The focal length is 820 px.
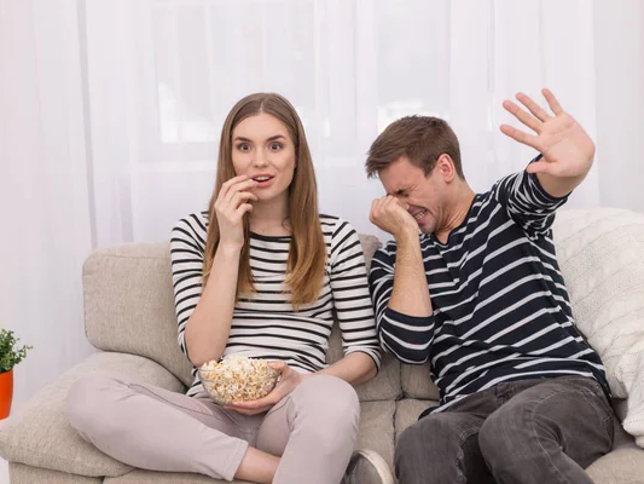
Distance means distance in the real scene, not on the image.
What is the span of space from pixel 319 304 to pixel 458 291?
34 centimetres

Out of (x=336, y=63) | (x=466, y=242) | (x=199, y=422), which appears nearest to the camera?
(x=199, y=422)

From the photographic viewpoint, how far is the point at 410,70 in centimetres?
240

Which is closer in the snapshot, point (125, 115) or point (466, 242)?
point (466, 242)

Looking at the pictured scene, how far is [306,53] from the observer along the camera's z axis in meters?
2.39

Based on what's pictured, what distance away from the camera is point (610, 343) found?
187cm

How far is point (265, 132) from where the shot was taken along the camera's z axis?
75.2 inches

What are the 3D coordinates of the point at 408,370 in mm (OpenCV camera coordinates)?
(222, 328, 2090)

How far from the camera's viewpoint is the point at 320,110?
239cm

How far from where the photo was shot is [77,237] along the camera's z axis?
2511 mm

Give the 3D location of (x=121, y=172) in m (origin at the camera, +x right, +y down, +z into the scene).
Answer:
(-0.61, -0.21, 2.50)

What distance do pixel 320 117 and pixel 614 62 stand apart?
2.91 ft

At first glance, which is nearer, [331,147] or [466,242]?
[466,242]

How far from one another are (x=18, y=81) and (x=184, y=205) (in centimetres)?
64

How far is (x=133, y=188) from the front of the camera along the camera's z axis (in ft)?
7.95

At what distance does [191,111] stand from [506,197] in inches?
41.6

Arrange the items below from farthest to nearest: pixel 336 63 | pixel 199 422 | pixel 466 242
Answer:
pixel 336 63 > pixel 466 242 > pixel 199 422

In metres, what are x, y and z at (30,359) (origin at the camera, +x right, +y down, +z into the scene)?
(-0.93, 0.38, 2.63)

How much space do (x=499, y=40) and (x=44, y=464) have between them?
64.3 inches

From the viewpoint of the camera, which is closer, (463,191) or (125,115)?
(463,191)

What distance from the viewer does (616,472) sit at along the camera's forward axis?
60.8 inches

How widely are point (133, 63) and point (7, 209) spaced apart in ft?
2.04

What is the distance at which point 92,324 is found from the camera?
215 centimetres
